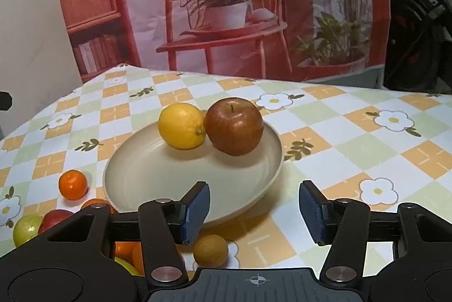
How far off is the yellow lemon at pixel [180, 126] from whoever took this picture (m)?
0.327 meters

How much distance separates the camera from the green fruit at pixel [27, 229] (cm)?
20.2 centimeters

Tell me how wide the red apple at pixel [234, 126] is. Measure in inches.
2.6 inches

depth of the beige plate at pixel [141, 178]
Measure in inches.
12.3 inches

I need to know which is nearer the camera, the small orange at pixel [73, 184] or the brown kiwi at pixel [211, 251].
the brown kiwi

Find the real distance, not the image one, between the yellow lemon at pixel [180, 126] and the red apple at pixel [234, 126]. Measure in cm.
6.5 centimeters

